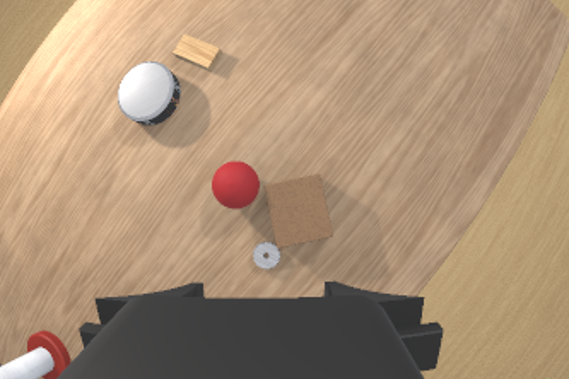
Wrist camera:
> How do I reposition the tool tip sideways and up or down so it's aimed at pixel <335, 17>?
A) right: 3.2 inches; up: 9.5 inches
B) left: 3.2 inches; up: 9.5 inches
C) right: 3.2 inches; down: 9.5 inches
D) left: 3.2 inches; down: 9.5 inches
A
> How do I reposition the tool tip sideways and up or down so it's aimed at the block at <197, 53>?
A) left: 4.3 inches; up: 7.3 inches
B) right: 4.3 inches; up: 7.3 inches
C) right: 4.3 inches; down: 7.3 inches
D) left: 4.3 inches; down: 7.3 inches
A
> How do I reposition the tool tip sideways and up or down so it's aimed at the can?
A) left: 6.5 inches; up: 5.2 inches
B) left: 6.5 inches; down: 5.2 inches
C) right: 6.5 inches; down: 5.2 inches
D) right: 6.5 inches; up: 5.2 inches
A
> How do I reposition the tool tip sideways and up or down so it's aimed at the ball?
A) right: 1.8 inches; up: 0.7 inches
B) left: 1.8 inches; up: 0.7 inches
B
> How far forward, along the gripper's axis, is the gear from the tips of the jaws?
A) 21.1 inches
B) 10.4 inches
B
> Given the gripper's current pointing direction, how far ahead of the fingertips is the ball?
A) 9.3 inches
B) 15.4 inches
A
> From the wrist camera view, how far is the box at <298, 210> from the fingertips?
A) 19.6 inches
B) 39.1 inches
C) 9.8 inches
C
